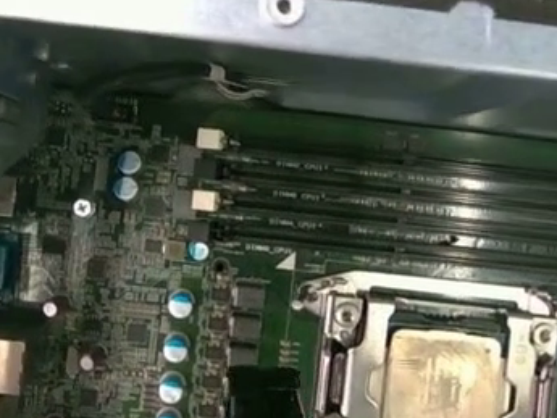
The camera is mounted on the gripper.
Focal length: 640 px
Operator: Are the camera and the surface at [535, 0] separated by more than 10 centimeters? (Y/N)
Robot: N
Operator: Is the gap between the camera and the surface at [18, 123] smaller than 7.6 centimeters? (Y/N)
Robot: N
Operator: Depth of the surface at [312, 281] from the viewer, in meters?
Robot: It's roughly 0.228 meters from the lens.
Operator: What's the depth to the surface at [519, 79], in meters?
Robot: Approximately 0.081 meters.
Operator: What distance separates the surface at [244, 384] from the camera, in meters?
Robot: 0.143 meters or so.
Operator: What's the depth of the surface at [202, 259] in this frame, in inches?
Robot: About 8.8 inches.
